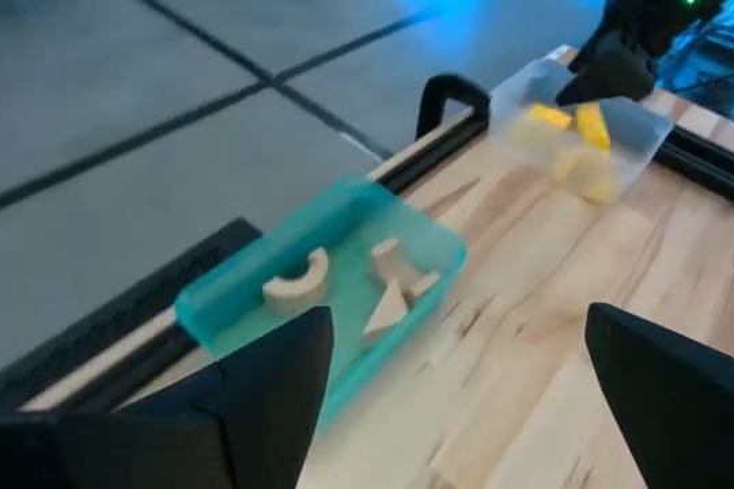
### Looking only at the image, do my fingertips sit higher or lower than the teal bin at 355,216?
Lower.

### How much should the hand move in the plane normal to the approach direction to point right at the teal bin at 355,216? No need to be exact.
0.07 metres to the left, 0.05 metres down.

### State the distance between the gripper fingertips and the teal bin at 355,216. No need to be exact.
0.31 metres.

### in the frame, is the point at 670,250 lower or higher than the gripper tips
Higher.

